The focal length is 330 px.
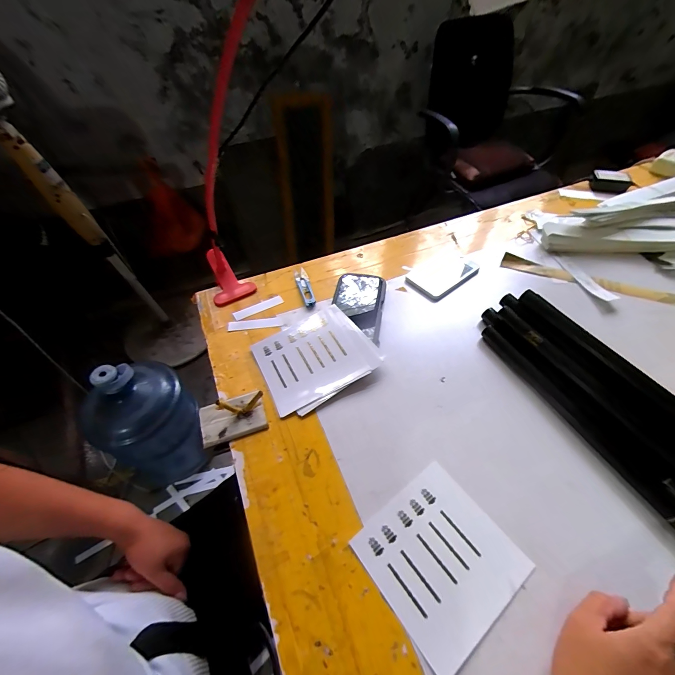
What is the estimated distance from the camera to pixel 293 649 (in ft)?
0.95

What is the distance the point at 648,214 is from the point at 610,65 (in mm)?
1583

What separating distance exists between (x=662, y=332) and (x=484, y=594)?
460 millimetres

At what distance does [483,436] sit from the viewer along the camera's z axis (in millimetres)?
408

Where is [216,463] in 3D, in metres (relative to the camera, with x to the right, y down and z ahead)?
(-0.401, 0.417, 1.092)

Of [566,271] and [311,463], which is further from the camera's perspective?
[566,271]

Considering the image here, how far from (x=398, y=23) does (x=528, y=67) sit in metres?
0.71

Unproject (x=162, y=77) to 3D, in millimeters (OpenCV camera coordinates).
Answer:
(-598, -892, 1127)

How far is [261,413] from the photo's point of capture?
1.397 feet

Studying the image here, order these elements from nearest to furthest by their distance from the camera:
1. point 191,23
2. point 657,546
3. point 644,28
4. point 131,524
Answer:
point 657,546
point 131,524
point 191,23
point 644,28

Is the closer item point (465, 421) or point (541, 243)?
point (465, 421)

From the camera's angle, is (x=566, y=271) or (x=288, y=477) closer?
(x=288, y=477)

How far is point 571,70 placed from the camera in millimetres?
1493

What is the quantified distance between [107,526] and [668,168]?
1253 mm

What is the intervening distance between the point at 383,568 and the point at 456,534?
0.273 feet

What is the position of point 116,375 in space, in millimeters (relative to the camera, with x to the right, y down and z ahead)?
(-528, 90, 785)

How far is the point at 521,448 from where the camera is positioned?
0.40 m

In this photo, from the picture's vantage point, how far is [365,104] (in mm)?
1338

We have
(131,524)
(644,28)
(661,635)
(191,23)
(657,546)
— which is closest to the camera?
(661,635)

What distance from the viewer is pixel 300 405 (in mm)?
430

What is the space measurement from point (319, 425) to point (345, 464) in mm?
58

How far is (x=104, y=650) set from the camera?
0.24m

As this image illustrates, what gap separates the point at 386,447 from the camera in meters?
0.40
